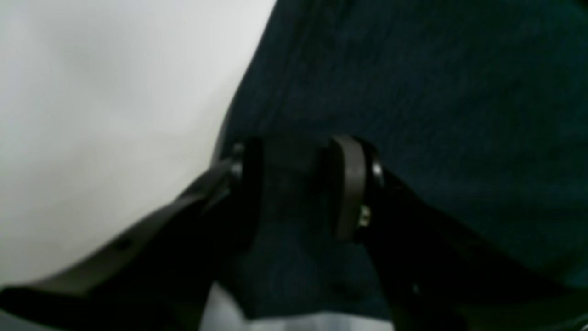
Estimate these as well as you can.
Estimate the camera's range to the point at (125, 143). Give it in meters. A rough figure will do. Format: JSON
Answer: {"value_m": 0.11}
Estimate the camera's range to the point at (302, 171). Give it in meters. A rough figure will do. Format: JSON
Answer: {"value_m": 0.11}
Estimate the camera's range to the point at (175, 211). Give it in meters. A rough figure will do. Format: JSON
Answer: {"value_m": 0.07}
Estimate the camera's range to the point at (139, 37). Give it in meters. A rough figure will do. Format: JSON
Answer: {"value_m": 0.11}
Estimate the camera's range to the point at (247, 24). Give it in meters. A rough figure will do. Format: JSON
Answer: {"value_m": 0.11}
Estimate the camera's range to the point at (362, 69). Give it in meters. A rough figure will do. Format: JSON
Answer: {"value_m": 0.12}
